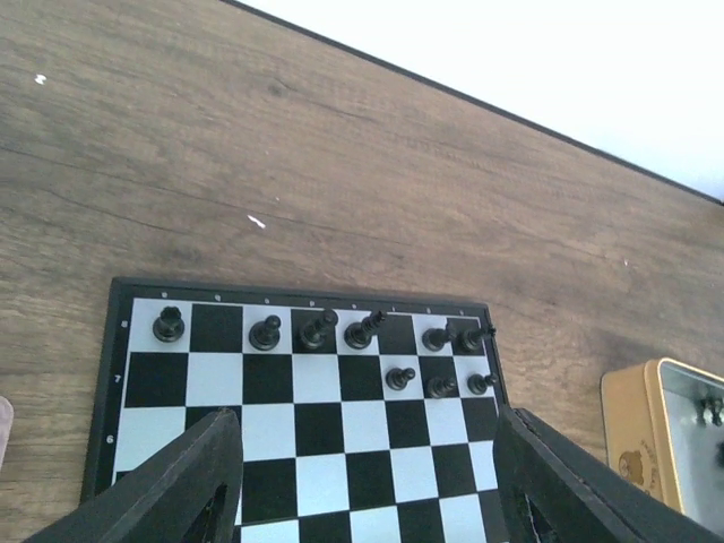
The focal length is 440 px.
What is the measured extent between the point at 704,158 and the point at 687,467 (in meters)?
0.473

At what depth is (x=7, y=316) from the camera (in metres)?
0.247

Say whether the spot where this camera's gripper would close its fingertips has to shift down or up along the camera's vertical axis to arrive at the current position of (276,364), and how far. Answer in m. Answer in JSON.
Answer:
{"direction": "down", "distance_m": 0.022}

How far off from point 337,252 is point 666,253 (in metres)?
0.455

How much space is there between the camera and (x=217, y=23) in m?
0.412

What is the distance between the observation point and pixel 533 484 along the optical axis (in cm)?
7.4

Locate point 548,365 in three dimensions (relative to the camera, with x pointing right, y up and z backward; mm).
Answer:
(164, -82, -398)

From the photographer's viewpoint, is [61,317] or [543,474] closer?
[543,474]

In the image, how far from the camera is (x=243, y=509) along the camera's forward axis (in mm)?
241

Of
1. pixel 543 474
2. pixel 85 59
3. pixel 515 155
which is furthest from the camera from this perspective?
pixel 515 155

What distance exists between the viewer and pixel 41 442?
23.0 cm

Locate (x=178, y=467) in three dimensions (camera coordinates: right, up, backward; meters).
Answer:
(-0.029, -0.029, -0.067)

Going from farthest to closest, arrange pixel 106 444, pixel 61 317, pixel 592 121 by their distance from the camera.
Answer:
pixel 592 121
pixel 61 317
pixel 106 444

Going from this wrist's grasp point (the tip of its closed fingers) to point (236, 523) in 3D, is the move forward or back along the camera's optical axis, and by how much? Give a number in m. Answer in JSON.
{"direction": "forward", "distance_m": 0.142}

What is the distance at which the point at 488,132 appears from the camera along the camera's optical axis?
1.678ft

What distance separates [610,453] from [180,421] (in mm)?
351

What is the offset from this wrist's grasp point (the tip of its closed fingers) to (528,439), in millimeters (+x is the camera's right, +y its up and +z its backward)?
(27, 6, 19)

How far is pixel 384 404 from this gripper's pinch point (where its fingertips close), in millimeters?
212

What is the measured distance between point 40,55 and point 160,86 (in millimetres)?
81

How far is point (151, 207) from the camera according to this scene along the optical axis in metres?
0.309

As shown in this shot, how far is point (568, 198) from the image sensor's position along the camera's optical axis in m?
0.523

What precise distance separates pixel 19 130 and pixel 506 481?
36.0 centimetres

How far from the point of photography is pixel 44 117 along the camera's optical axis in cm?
30.5

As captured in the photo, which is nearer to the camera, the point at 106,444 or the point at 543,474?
the point at 543,474

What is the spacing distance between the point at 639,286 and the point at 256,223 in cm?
43.7

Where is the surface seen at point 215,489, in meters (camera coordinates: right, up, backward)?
(-0.027, -0.039, -0.080)

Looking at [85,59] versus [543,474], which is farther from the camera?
[85,59]
